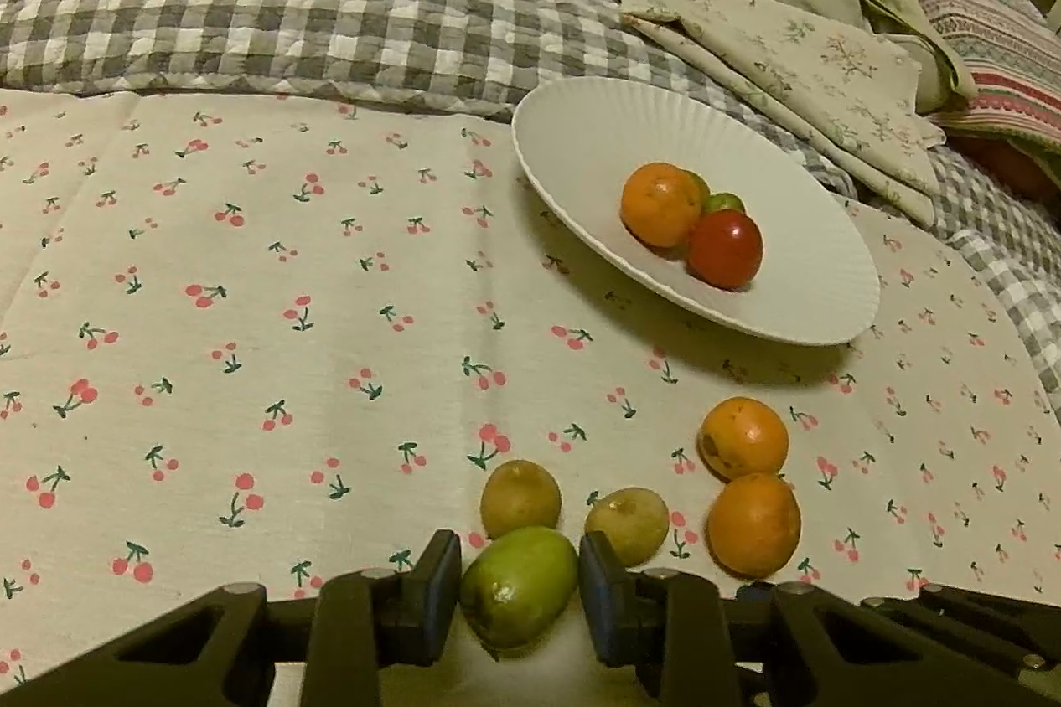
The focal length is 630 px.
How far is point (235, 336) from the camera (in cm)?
21.4
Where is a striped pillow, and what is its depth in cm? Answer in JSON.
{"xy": [991, 45], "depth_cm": 45.3}
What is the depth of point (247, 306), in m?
0.222
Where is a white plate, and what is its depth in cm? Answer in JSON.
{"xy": [582, 136], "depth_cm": 31.9}
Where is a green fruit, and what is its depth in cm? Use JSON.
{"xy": [517, 586], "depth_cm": 14.9}
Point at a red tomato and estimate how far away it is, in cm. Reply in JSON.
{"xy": [721, 245], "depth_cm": 27.7}
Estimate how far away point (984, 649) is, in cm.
13.1
